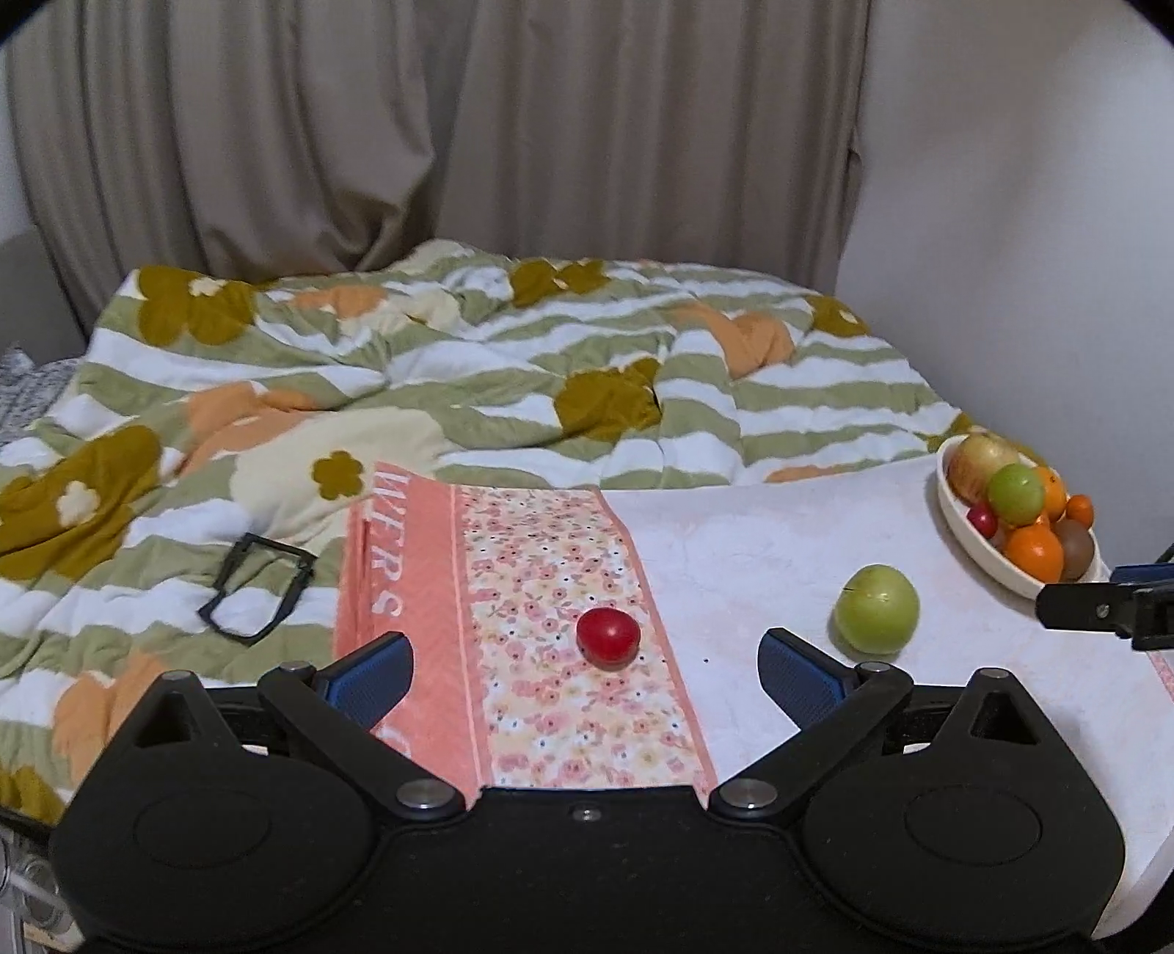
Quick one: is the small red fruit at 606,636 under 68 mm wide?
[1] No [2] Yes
2
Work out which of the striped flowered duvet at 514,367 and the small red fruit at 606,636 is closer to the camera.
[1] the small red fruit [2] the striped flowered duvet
1
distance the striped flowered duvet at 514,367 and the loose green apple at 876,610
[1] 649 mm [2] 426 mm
1
